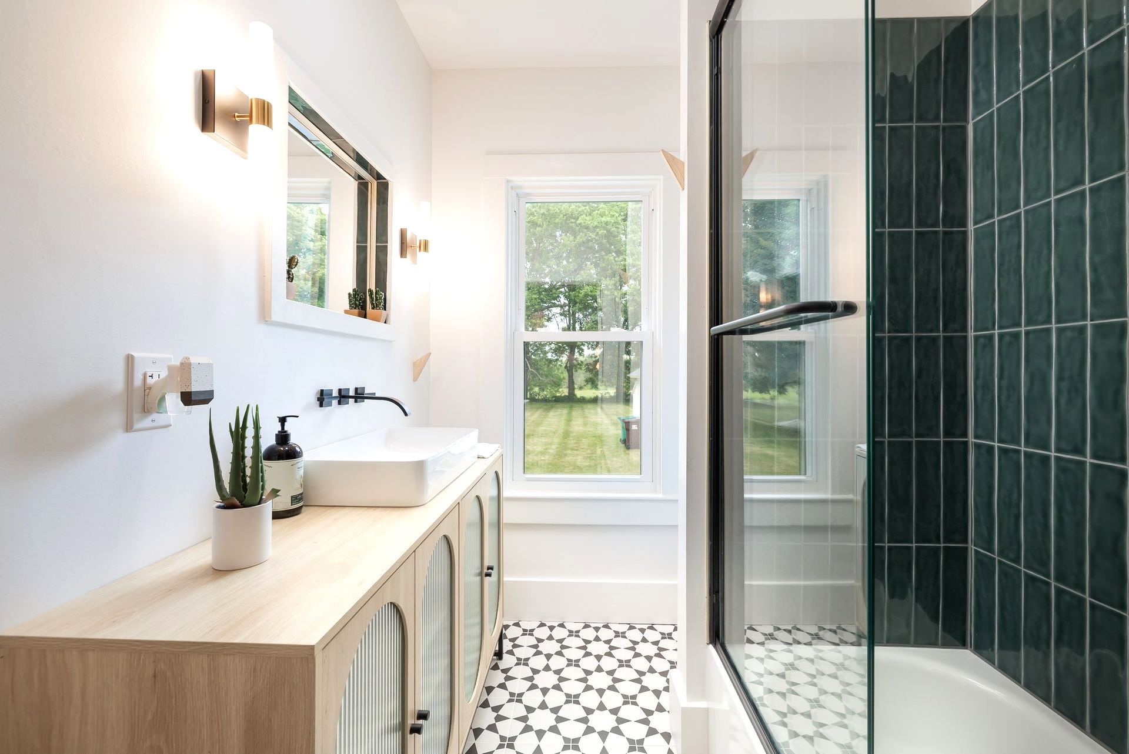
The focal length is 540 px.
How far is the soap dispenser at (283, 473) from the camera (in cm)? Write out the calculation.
Opposite edges: (279, 416), (289, 517)
Actual span ≈ 22.3 cm
Apparent span = √((289 − 279)² + (517 − 416)²) = 101 px
Depth = focal length × actual span ÷ apparent span = 540 × 22.3 ÷ 101 = 119.2 cm
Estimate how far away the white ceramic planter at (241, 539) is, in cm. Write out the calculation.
Opposite edges: (242, 507), (242, 568)
Actual span ≈ 10.0 cm
Apparent span = 568 − 507 = 61 px
Depth = focal length × actual span ÷ apparent span = 540 × 10.0 ÷ 61 = 88.5 cm
